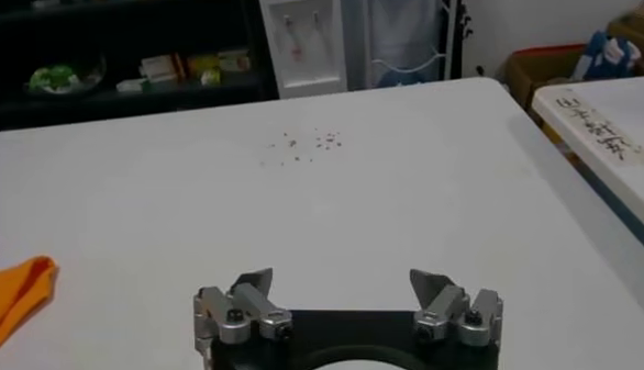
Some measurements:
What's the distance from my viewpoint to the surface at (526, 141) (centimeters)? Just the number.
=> 45.6
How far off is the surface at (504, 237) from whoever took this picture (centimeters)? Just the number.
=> 34.3
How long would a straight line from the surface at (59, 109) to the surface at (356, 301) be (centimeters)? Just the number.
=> 192.2
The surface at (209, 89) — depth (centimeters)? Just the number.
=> 161.6
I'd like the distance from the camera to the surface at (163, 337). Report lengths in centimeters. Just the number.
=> 30.9
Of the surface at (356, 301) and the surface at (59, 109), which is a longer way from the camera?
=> surface at (59, 109)
